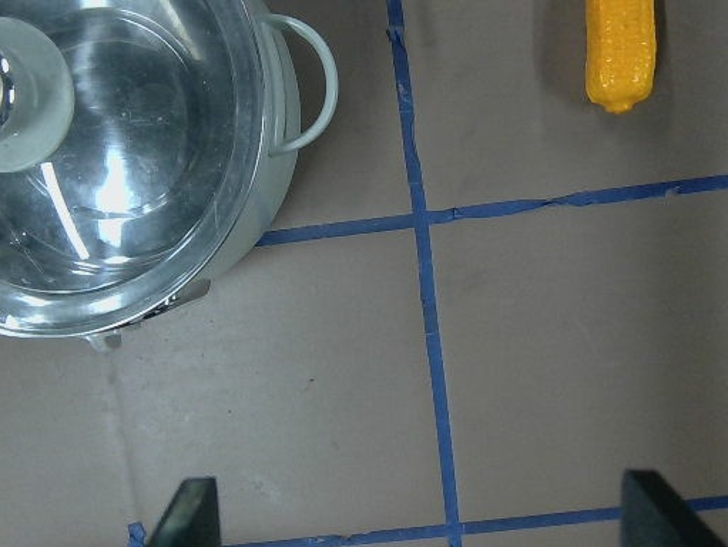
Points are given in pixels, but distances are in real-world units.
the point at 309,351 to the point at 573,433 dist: 204 mm.
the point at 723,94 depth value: 445 mm.
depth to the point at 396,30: 445 mm.
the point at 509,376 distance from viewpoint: 485 mm.
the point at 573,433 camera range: 491 mm.
